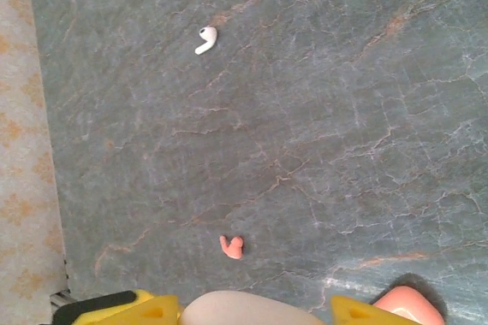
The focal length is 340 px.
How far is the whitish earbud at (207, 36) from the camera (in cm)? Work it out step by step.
Actual size ≈ 2.4 cm
Edges: (204, 52), (210, 26)
Apparent size = √((210 - 204)² + (52 - 26)²) = 27 px
Depth = focal length · actual size / apparent size = 340 · 2.4 / 27 = 30.2 cm
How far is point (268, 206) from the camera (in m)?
0.32
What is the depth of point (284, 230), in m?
0.31
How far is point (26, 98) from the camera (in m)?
0.59
